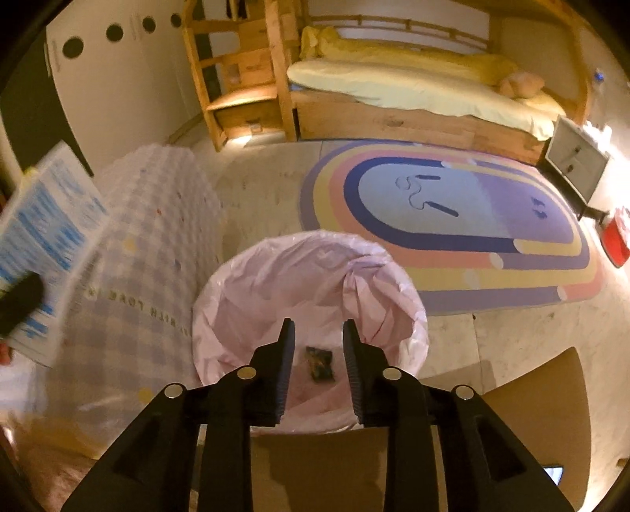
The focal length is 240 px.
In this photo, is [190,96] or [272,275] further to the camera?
[190,96]

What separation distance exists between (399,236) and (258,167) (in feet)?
2.293

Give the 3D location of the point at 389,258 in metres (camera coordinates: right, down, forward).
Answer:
(0.093, -0.013, 0.306)

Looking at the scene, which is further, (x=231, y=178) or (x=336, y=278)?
(x=231, y=178)

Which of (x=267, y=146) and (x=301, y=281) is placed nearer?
(x=301, y=281)

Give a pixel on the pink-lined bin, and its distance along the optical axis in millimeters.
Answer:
[275, 275], 364 millimeters

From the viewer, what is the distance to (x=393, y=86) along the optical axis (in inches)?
32.27

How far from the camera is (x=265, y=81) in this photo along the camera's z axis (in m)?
1.131

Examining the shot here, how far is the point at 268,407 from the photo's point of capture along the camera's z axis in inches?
2.59

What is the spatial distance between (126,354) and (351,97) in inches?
46.70

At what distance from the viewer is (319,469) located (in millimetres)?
154

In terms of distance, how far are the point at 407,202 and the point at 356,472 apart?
0.795 metres

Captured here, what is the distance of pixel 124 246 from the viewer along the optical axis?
0.618ft

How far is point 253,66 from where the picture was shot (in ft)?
3.431

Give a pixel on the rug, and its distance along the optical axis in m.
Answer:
[473, 220], 0.710 m

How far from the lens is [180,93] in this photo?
1.390m

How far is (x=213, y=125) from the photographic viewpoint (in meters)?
1.093

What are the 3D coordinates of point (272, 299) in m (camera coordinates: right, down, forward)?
(-0.073, 0.049, 0.381)

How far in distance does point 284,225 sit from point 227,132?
36.96 inches
